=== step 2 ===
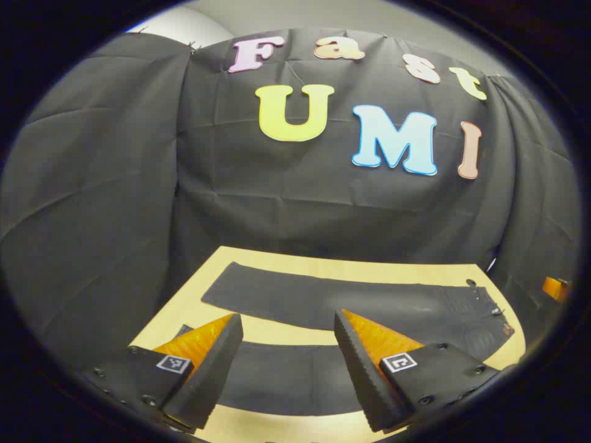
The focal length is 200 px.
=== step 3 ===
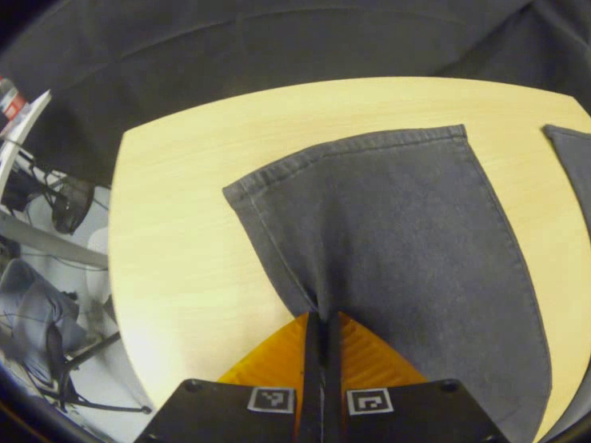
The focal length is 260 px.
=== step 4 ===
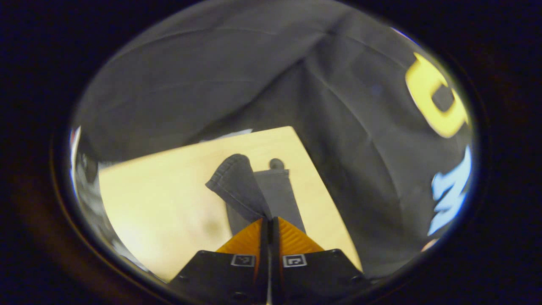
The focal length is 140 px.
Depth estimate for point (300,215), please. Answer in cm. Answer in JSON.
{"estimate_cm": 36.6}
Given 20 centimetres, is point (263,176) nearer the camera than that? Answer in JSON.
{"estimate": false}
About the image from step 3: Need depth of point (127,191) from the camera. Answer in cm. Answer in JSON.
{"estimate_cm": 25.0}
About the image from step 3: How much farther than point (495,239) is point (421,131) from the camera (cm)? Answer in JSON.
{"estimate_cm": 4.6}
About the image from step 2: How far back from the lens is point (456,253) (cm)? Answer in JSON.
{"estimate_cm": 78.2}
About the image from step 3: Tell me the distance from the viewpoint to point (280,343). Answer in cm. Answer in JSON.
{"estimate_cm": 11.0}
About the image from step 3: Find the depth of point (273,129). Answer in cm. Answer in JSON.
{"estimate_cm": 25.2}
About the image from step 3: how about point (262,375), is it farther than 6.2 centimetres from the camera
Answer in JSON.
{"estimate": true}
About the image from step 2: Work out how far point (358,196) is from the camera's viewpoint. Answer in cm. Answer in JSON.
{"estimate_cm": 78.8}
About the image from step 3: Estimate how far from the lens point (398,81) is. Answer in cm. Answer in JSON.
{"estimate_cm": 26.3}
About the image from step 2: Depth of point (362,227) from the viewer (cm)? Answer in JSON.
{"estimate_cm": 82.1}
